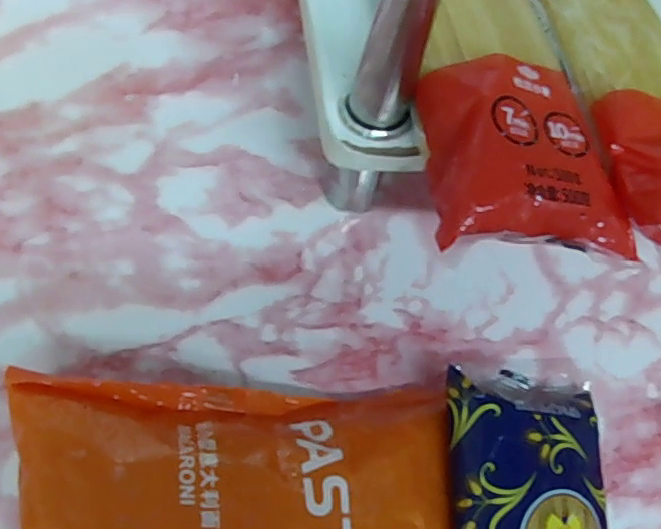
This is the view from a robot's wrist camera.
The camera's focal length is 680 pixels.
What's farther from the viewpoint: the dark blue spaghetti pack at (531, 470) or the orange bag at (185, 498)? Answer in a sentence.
Comparing how far the dark blue spaghetti pack at (531, 470) and the orange bag at (185, 498) are from the camera, the farther is the dark blue spaghetti pack.
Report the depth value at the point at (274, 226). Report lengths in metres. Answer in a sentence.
Seen from the camera, the point at (274, 226) lies at a depth of 0.319 meters.
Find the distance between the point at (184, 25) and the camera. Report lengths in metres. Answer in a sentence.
The range from the camera to the point at (184, 25) is 0.375 meters.
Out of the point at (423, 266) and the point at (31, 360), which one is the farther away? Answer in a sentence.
Ranking the point at (423, 266) and the point at (31, 360) by depth, the farther comes out as the point at (423, 266).
